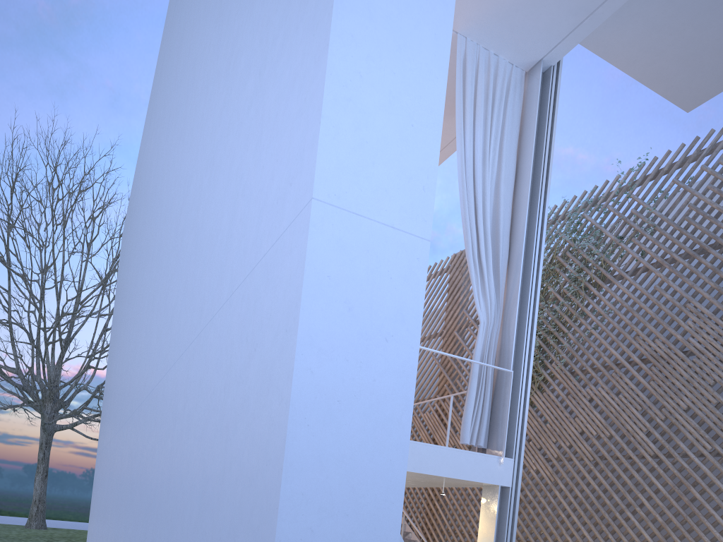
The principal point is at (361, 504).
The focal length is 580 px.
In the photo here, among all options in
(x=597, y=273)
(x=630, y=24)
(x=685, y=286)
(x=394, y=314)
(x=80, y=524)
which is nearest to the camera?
(x=394, y=314)

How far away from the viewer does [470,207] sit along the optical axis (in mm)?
3314

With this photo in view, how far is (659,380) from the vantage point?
4.48 meters

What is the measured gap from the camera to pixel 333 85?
795 millimetres

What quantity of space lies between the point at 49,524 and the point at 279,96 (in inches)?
608

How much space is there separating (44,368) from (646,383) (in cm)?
1146

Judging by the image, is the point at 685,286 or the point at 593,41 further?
the point at 685,286

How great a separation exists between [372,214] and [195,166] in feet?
4.46

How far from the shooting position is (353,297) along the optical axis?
0.82 metres

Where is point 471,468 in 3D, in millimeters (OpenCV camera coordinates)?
(616, -198, 3239)

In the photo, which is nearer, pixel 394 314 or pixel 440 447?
pixel 394 314

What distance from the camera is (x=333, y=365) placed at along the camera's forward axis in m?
0.81

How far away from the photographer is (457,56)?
10.7ft

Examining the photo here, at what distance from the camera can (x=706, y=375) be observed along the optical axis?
4186mm

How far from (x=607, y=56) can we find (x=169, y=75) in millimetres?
2639

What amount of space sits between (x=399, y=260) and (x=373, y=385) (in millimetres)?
191

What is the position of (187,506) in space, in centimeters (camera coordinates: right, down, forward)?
(-41, 0, 137)

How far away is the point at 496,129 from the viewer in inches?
135

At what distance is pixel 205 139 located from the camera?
5.74 ft

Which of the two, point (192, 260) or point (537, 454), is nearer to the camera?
point (192, 260)

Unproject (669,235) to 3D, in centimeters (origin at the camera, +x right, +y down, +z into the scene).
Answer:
(240, -210, 452)

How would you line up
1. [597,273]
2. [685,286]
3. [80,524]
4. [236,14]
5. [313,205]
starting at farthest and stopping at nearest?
[80,524] → [685,286] → [597,273] → [236,14] → [313,205]

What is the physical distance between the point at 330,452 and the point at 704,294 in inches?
178
